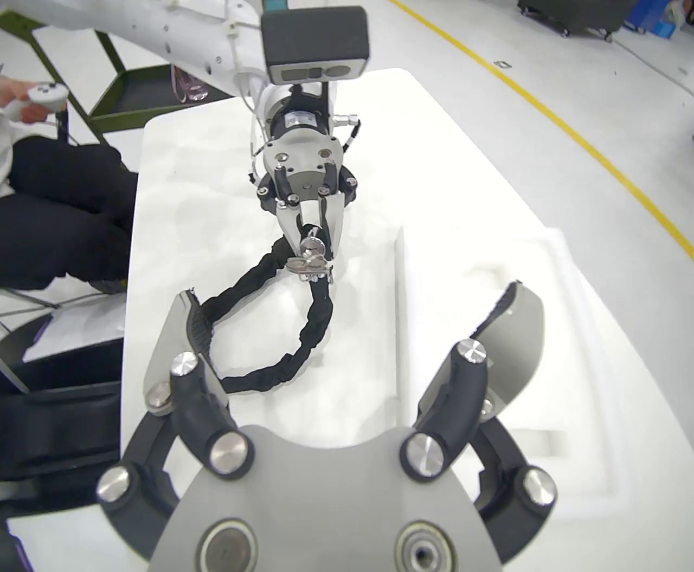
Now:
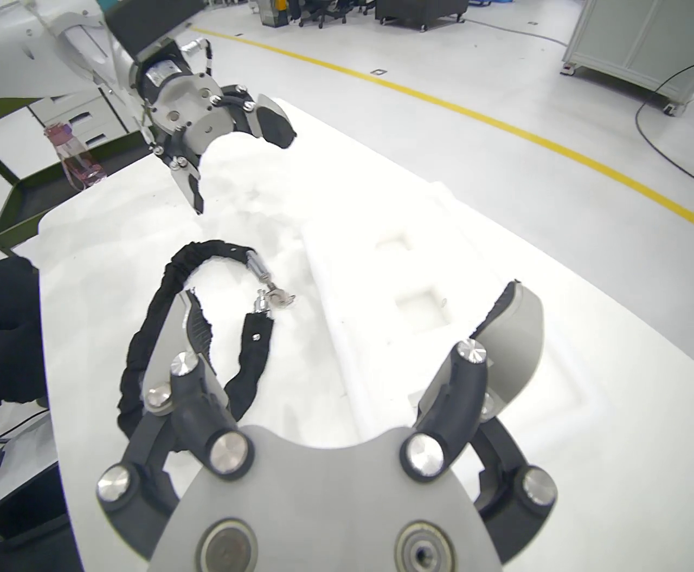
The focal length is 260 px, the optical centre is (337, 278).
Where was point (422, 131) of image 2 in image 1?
[525, 145]
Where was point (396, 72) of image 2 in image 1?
[521, 72]
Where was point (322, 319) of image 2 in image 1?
[393, 319]
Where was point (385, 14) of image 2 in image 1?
[529, 4]
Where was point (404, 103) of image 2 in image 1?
[518, 108]
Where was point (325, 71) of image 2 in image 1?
[446, 46]
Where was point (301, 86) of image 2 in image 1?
[416, 54]
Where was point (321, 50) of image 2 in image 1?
[449, 22]
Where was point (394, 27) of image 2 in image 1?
[534, 22]
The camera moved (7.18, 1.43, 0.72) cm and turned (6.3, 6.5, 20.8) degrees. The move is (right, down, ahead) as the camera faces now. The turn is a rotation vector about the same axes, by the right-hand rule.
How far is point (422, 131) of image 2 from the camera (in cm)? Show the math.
Match in image 1: (525, 145)
Lens distortion: too large to triangulate
Depth by eye ≈ 163.2 cm
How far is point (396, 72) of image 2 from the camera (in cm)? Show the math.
Match in image 1: (521, 72)
Lens distortion: too large to triangulate
Depth by eye ≈ 217.2 cm
